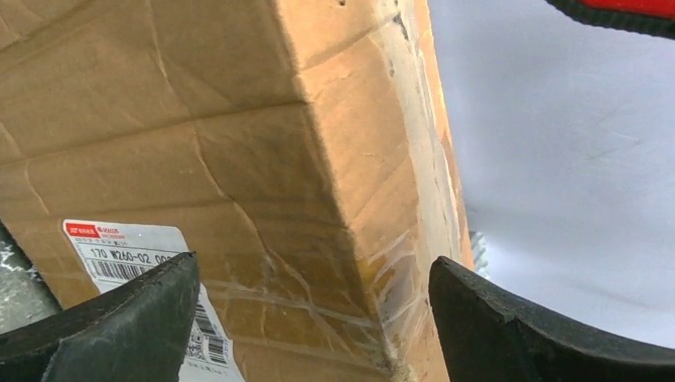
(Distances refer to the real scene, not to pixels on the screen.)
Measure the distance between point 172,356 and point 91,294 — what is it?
5.13 inches

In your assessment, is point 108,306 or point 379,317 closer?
point 108,306

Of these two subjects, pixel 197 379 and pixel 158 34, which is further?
pixel 197 379

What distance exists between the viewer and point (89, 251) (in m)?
0.20

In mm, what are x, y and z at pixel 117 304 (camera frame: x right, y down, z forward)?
(-49, 25, 93)

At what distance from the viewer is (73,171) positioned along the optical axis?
0.17 meters

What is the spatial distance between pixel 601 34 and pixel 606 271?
328 mm

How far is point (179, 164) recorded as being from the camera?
0.460ft

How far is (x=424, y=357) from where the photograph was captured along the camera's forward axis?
15.9 centimetres

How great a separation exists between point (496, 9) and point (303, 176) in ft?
1.74

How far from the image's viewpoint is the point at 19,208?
212 millimetres

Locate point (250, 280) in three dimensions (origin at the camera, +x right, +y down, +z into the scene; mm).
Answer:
(-31, 32, 151)

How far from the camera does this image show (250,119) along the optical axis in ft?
0.39

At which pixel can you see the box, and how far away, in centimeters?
(201, 120), 12.7 centimeters

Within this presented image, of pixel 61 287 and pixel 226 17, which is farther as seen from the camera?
pixel 61 287

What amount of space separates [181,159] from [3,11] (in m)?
0.08

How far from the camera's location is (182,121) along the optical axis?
0.13 m

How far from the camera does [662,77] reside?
0.48m
